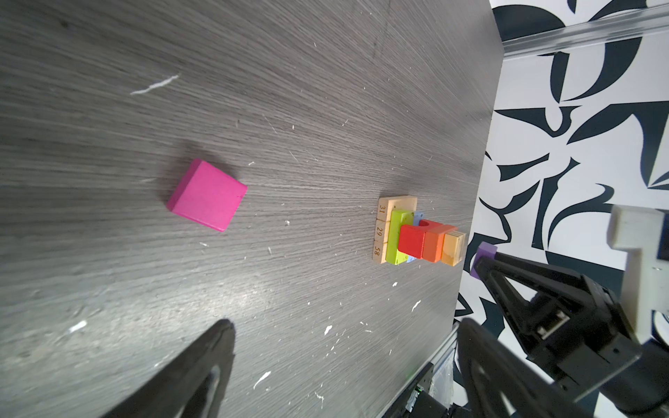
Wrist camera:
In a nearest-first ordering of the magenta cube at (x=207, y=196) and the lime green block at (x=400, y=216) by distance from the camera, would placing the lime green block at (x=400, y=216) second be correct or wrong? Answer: Correct.
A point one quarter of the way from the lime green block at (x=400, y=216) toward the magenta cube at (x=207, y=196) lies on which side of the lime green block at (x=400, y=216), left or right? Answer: Left.
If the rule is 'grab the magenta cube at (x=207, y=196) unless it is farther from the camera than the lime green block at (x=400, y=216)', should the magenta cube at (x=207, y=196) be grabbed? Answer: Yes.
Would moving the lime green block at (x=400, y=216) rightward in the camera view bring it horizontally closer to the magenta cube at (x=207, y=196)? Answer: No.
